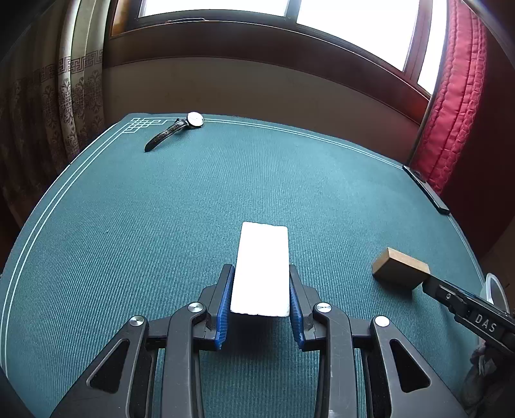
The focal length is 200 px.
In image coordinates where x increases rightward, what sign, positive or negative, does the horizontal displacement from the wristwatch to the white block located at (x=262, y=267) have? positive
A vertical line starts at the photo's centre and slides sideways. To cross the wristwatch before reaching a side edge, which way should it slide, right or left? left
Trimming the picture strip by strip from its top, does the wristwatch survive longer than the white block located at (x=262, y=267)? no
